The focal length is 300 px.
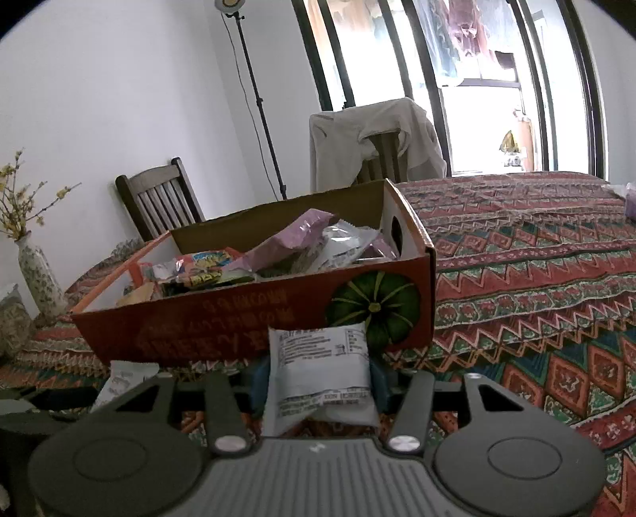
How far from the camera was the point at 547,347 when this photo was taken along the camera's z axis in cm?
15.2

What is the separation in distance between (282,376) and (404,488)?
0.087 metres

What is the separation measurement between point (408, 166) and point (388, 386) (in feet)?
3.650

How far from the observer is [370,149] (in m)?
1.050

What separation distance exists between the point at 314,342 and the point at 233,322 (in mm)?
78

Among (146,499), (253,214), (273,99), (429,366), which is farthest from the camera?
(273,99)

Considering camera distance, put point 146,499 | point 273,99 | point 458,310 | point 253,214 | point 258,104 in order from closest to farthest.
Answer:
point 146,499 < point 458,310 < point 253,214 < point 258,104 < point 273,99

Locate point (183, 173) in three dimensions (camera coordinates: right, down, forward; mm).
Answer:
(-584, -488, 1103)

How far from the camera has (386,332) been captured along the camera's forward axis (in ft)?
0.601

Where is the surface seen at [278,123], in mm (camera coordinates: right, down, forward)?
(-267, -1061, 1686)

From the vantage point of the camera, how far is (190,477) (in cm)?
4.3

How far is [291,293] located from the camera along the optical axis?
0.173 meters

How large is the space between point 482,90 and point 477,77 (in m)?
0.177

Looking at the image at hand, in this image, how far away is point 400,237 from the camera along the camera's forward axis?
26.1cm

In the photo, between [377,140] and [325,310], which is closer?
[325,310]

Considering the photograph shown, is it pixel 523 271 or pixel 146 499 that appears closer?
pixel 146 499

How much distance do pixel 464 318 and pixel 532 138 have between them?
3989 millimetres

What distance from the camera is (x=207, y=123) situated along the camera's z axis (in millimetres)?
1382

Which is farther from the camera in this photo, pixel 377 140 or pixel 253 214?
pixel 377 140

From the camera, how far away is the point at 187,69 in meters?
1.154

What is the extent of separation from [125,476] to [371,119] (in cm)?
120.0

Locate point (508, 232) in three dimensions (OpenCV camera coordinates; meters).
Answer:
(0.231, -0.067, 0.305)

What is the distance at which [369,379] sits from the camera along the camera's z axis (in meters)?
0.119
